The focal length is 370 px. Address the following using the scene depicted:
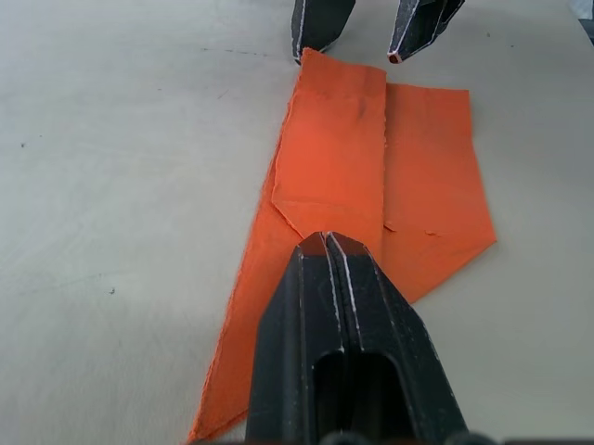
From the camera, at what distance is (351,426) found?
6.2 centimetres

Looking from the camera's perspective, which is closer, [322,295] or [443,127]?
[322,295]

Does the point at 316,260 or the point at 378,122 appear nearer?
the point at 316,260

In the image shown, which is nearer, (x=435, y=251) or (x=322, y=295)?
(x=322, y=295)

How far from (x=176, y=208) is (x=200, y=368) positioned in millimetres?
51

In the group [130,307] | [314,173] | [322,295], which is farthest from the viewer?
[314,173]

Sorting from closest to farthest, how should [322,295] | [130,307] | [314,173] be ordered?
[322,295]
[130,307]
[314,173]

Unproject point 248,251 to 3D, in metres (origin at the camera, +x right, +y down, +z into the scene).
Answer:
(-0.014, 0.008, 0.104)

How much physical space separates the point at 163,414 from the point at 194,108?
0.11 m

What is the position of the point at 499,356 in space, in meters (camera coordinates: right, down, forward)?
(0.053, 0.035, 0.094)

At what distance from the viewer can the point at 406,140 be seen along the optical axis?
0.13 m

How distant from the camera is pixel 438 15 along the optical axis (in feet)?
0.43

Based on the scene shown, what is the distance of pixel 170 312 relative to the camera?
3.76 inches

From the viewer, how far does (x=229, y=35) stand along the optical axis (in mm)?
179

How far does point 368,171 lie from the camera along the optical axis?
0.12 metres

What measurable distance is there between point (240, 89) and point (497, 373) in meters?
0.14

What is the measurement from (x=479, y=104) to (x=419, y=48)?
0.04m

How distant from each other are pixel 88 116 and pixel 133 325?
89mm

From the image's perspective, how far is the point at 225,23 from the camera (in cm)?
18.5

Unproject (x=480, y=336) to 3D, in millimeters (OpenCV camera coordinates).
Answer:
(49, 30, 96)

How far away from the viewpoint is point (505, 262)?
10.9 cm

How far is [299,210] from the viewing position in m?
0.11

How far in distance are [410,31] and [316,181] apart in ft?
0.21
